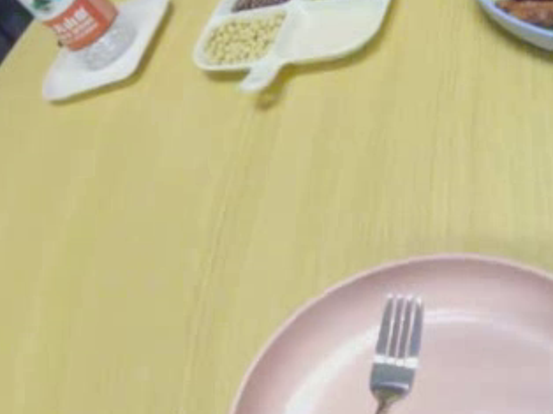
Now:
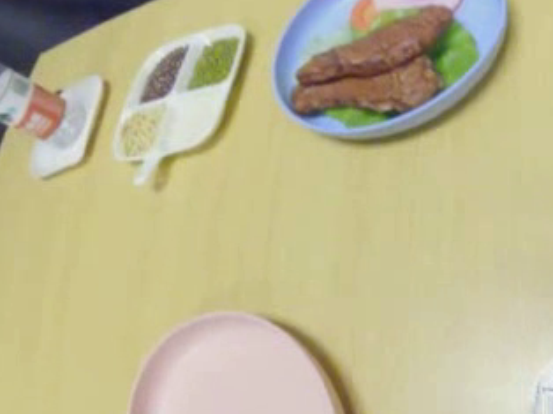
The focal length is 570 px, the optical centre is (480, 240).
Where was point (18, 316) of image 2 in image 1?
out of view
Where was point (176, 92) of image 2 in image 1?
[299, 0]
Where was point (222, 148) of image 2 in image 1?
[376, 62]
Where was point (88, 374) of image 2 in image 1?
[116, 362]
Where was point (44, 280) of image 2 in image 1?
[48, 228]
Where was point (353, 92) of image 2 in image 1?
out of view
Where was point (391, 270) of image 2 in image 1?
out of view
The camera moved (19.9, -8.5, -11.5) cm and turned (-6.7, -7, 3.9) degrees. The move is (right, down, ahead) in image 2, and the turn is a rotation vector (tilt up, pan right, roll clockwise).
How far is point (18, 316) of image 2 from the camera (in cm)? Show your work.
Same point in image 1: out of view, so can't triangulate
Depth ≈ 50.3 cm
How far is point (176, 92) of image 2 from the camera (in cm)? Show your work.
Same point in image 1: (299, 0)
Lens distortion: too large to triangulate
Depth ≈ 50.5 cm
